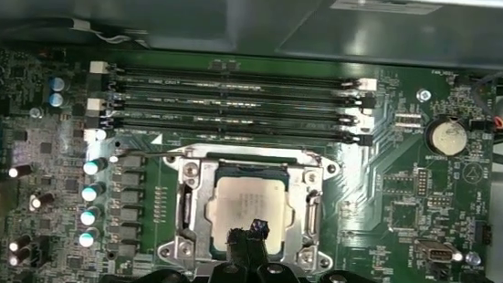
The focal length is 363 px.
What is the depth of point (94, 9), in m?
0.15
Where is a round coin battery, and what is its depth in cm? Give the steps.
Position in the image: (444, 136)
Opposite edges: (426, 129), (468, 143)
Span in the image = √((468 - 426)² + (143 - 129)²) = 44 px
Real span ≈ 2.4 cm
Distance from the camera = focal length × real span / span in the image = 363 × 2.4 / 44 = 19.8 cm
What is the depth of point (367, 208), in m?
0.21
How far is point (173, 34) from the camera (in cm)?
18.7
